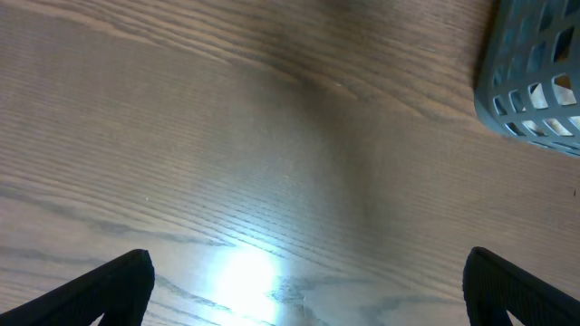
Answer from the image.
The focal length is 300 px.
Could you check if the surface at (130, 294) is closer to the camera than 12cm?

Yes

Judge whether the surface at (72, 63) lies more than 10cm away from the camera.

Yes

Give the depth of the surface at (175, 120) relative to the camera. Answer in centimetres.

About 30.6cm

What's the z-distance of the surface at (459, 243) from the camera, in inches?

About 12.4in

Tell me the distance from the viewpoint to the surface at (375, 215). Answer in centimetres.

About 31.3cm

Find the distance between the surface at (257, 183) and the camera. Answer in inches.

About 12.2in

